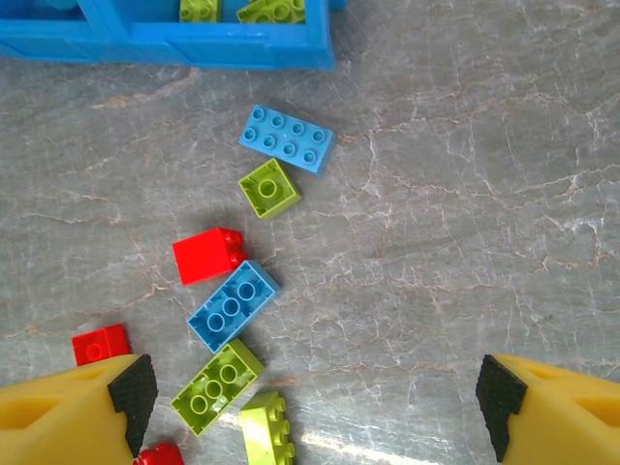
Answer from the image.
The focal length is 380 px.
Measuring distance in pixels from the image's bottom edge, which of the red lego at (211,254) or the light-blue studded plastic brick at (285,138) is closer?
The red lego.
Reading the photo as a north-up map, which of the red lego at (211,254) or the light-blue studded plastic brick at (285,138) would you reach first when walking in from its northern edge?
The light-blue studded plastic brick.
